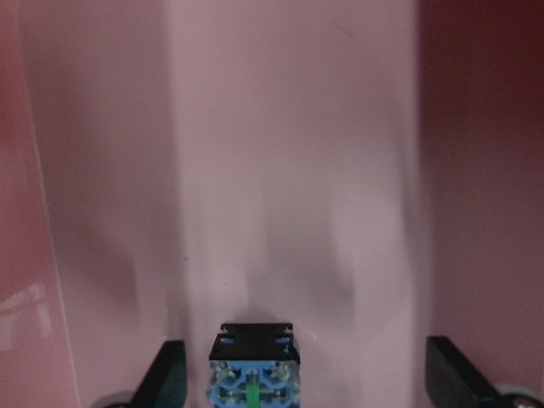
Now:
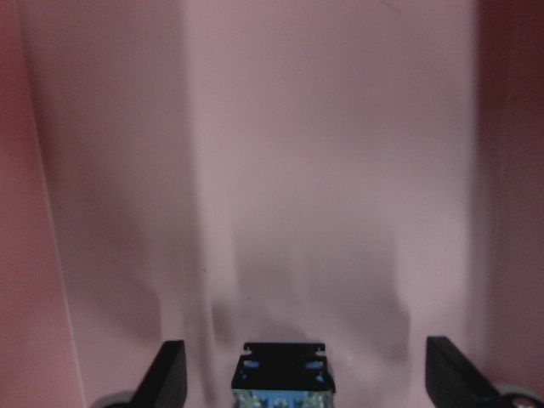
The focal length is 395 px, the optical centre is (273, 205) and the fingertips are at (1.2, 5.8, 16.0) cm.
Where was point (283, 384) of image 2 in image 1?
[254, 356]
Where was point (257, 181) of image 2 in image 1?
[230, 180]
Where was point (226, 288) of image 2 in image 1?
[205, 275]
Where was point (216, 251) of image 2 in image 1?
[196, 242]
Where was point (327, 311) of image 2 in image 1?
[294, 295]
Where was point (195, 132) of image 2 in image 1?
[177, 136]
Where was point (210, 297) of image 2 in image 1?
[191, 283]
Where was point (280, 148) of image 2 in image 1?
[249, 150]
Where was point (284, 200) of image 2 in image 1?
[253, 196]
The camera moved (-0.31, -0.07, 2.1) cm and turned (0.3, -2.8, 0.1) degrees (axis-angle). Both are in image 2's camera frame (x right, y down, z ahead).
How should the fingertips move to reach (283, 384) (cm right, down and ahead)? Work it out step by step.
In image 1: (254, 356)
Lens distortion: small
Without the rotation = (254, 356) rotated by (-0.3, 2.8, -0.1) degrees = (274, 358)
Disparity in y = 358 - 384 = -26 px
Pixels from centre = 358 - 205 = 153 px
Depth = (focal length * move down - pixels from centre * move ahead) / disparity = (395 * (-0.07) - 153 * 2.1) / (-26) = (-27.65 - 321.3) / (-26) = -348.95 / (-26) = 13.4 cm
Right of the camera = (x - centre x) * depth / focal length = (283 - 273) * 13.4 / 395 = 0.3 cm
Down from the camera = (y - centre y) * depth / focal length = (384 - 205) * 13.4 / 395 = 6.1 cm
From the fingertips = (right, down, depth) - fingertips = (0.3, 6.1, 13.4) - (1.2, 5.8, 16.0) = (-0.9, 0.3, -2.6) cm
Would the fingertips close on that exact spot? maybe
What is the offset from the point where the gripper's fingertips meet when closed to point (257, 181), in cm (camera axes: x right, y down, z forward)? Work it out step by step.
In image 1: (230, 180)
Lens distortion: small
Without the rotation = (230, 180) rotated by (-0.3, 2.8, -0.1) degrees = (249, 182)
Disparity in x = 249 - 257 = -8 px, too small to triangulate
Depth by eye: about 14.4 cm
Right of the camera = (x - centre x) * depth / focal length = (257 - 273) * 14.4 / 395 = -0.6 cm
Down from the camera = (y - centre y) * depth / focal length = (181 - 205) * 14.4 / 395 = -0.9 cm
From the fingertips = (right, down, depth) - fingertips = (-0.6, -0.9, 14.4) - (1.2, 5.8, 16.0) = (-1.8, -6.7, -1.6) cm
Would the fingertips close on that exact spot? no
